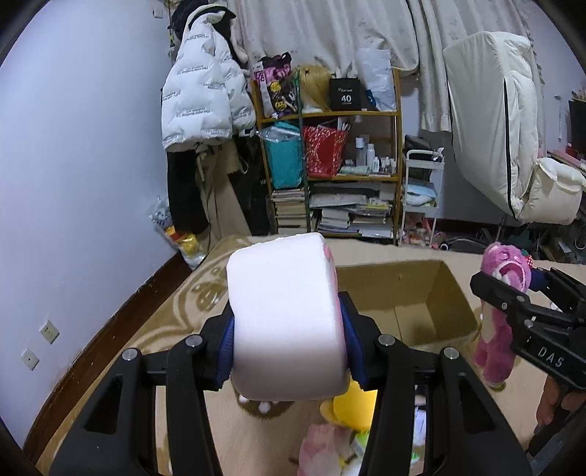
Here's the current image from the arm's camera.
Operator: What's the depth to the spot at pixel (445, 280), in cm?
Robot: 29 cm
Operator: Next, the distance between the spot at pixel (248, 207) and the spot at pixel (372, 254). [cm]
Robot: 87 cm
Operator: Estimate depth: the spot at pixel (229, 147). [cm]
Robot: 107 cm
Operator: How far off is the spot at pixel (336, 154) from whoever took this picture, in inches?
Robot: 40 in
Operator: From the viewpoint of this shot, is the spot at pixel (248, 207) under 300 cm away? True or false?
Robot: True
